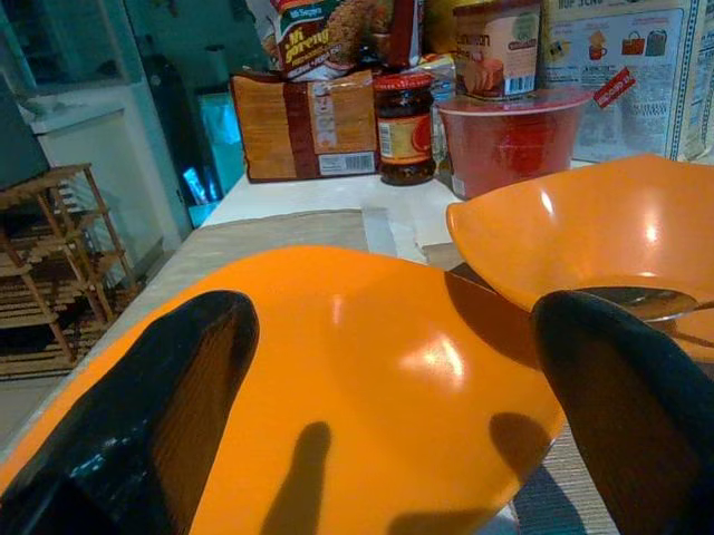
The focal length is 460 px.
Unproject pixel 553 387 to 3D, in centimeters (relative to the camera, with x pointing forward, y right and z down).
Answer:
(9.7, 4.2, 2.6)

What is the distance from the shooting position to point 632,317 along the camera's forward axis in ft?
0.264

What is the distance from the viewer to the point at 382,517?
5.91 inches

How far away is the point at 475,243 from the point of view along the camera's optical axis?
0.736ft

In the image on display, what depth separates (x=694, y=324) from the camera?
0.219 meters

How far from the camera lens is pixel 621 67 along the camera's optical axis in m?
0.417

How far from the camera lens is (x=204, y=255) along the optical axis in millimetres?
382

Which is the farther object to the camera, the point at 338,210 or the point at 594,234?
the point at 338,210

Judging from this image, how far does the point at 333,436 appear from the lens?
0.187 metres

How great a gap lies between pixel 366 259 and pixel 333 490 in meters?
0.168

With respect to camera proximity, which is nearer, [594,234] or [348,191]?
[594,234]

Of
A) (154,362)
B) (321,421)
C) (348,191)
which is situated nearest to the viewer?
(154,362)

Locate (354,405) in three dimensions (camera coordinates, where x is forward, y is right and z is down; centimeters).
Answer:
(20.1, -0.2, 6.2)

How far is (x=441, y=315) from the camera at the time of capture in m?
0.245

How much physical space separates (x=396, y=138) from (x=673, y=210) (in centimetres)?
27.5

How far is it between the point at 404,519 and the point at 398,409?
0.051m

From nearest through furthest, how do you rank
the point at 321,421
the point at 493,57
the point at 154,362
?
the point at 154,362 < the point at 321,421 < the point at 493,57

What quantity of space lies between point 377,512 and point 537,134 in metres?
0.321

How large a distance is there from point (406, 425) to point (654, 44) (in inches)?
15.93

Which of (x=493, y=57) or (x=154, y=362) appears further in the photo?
(x=493, y=57)

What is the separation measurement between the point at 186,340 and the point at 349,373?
0.505 ft

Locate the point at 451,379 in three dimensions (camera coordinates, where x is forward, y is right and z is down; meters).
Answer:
(0.204, 0.042, 0.051)

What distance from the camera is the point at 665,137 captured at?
42.1 centimetres
